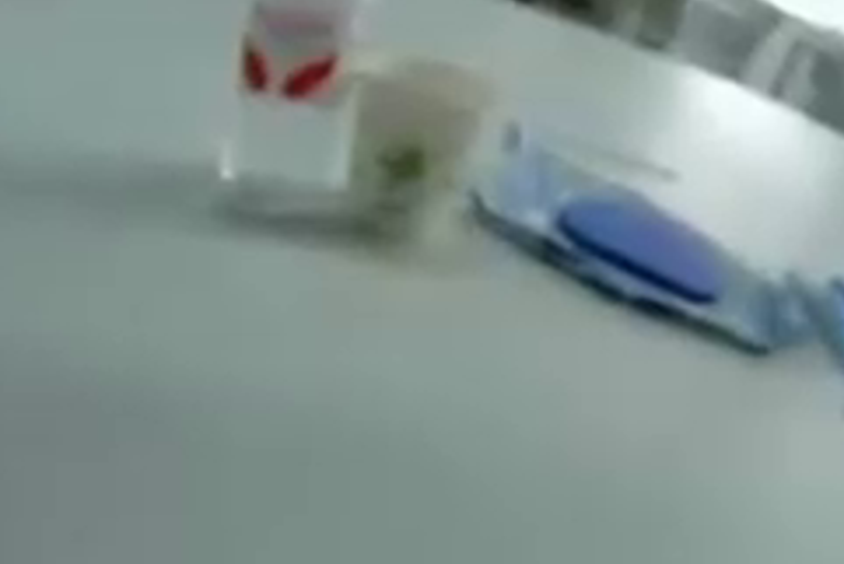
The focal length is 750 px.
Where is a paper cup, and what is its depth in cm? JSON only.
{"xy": [425, 110], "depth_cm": 32.7}
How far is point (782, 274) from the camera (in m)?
0.513
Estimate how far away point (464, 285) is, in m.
0.363
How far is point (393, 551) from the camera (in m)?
0.233
